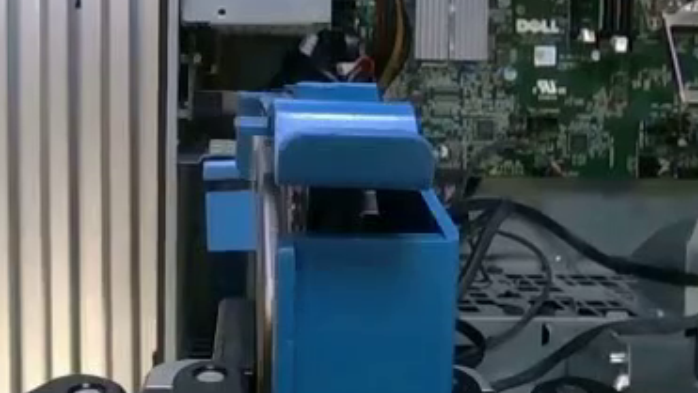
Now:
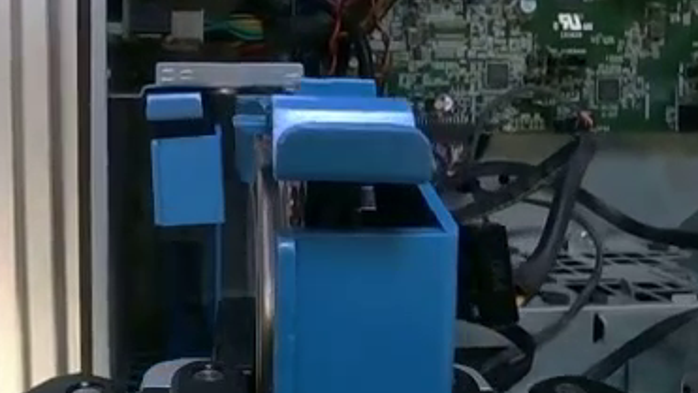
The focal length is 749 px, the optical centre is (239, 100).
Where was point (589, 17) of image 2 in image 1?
[563, 83]
